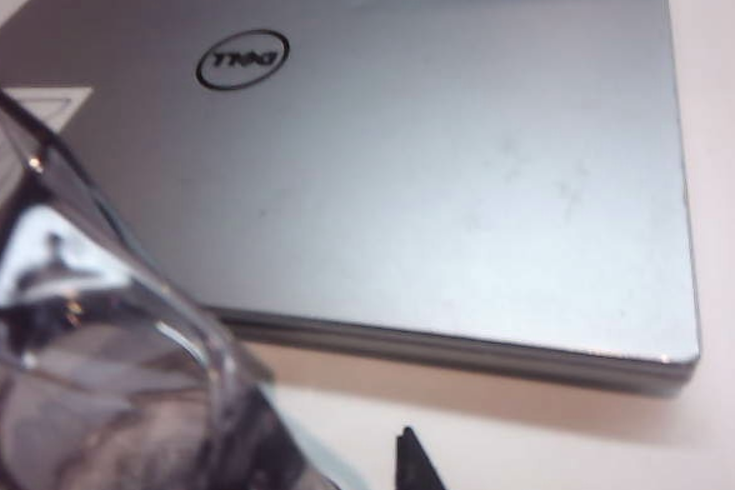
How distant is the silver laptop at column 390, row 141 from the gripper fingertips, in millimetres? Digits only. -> 113
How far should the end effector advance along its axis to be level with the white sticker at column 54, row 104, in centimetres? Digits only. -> 16.9
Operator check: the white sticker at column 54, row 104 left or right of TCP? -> left
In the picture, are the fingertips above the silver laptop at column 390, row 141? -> no
